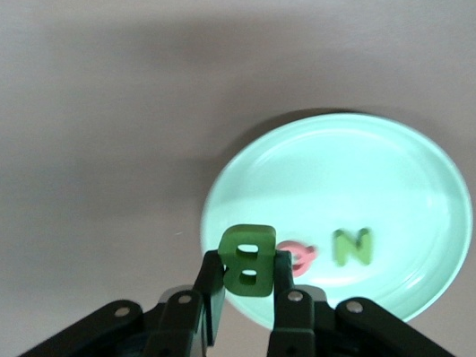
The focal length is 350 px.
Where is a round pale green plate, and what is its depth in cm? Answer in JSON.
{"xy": [321, 175], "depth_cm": 26.4}
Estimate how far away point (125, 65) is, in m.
0.246
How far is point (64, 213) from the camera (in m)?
0.289
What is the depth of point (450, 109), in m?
0.247
